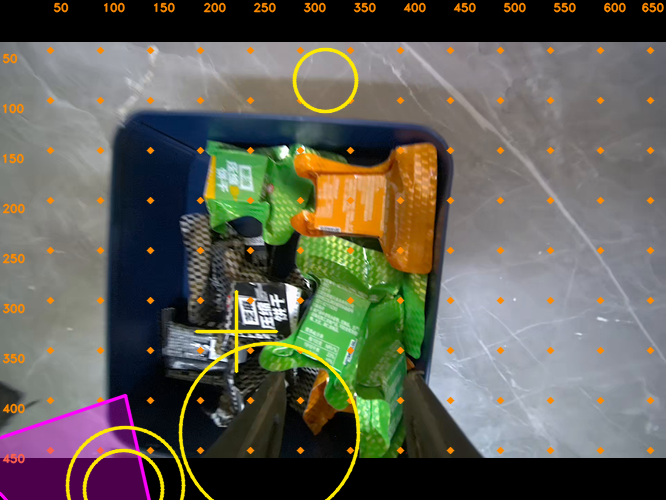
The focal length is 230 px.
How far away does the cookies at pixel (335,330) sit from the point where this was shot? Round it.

The cookies at pixel (335,330) sits about 5 inches away.

